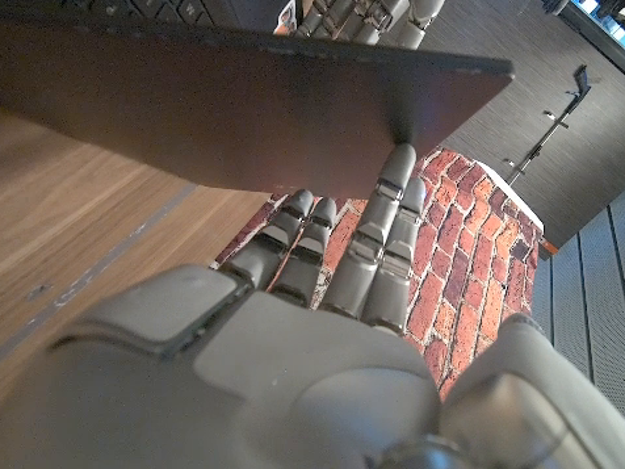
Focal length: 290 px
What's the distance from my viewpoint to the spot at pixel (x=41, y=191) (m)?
Approximately 0.214 m.
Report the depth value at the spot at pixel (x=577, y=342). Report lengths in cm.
Approximately 134.7 cm.
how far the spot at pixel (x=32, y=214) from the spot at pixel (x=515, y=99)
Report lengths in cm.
Approximately 211.1 cm.
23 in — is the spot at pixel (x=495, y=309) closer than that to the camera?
No.
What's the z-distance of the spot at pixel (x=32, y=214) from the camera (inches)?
Approximately 8.6 in.
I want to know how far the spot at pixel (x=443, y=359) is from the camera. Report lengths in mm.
Approximately 673 mm.
